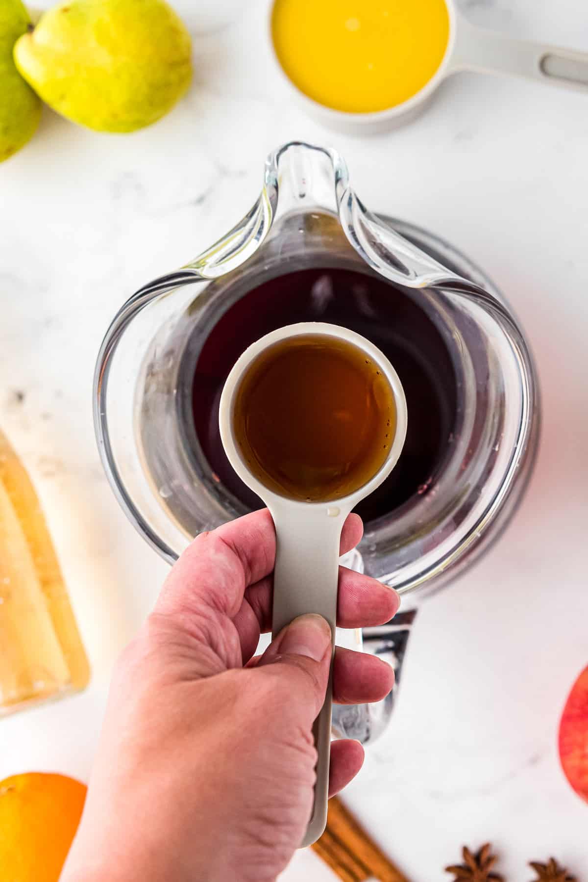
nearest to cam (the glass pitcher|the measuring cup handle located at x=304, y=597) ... the measuring cup handle
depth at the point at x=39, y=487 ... 50 centimetres
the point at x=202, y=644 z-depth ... 37 centimetres
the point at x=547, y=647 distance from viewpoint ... 48 centimetres
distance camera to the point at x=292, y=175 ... 41 centimetres
